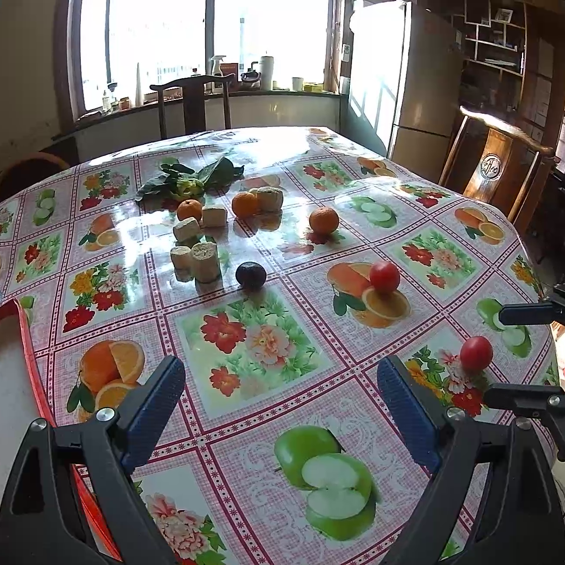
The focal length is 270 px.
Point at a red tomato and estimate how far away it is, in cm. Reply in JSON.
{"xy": [384, 275], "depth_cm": 23.9}
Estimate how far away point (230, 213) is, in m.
0.353
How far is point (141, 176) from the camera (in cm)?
39.7
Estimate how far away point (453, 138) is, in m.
1.312
